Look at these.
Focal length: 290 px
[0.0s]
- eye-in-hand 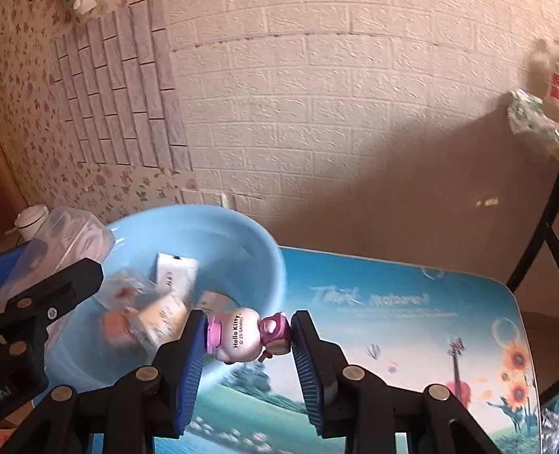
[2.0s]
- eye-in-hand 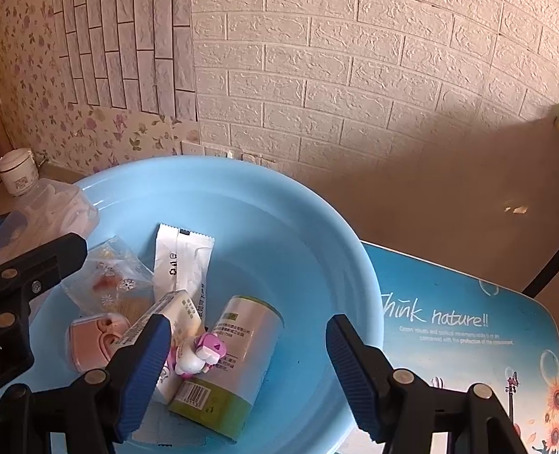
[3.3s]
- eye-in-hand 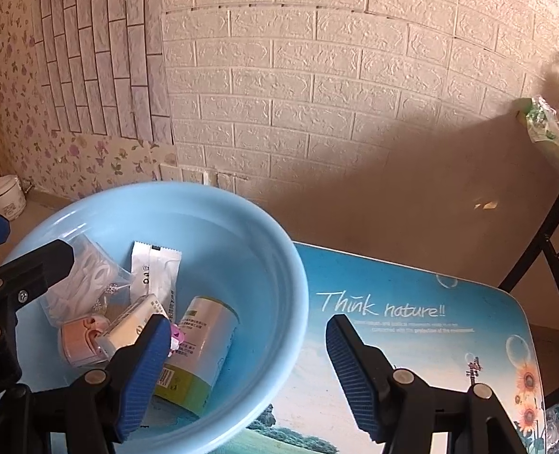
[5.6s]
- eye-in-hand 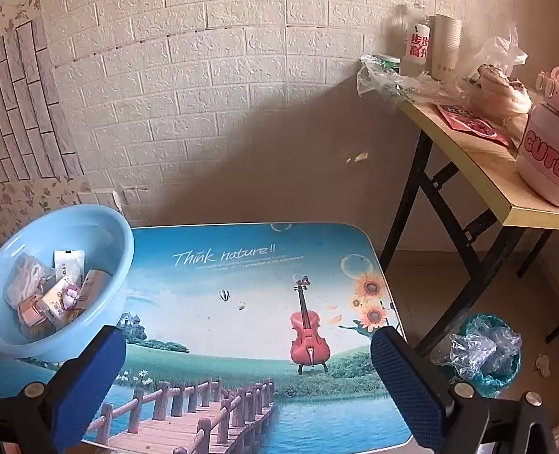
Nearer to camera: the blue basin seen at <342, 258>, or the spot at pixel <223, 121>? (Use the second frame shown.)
The blue basin seen at <342, 258>

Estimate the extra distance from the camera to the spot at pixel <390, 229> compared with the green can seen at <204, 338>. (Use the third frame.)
58.9 cm

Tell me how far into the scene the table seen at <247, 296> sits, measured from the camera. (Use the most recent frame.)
37.5 cm

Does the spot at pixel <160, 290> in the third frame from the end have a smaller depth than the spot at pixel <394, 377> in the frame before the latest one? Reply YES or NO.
NO

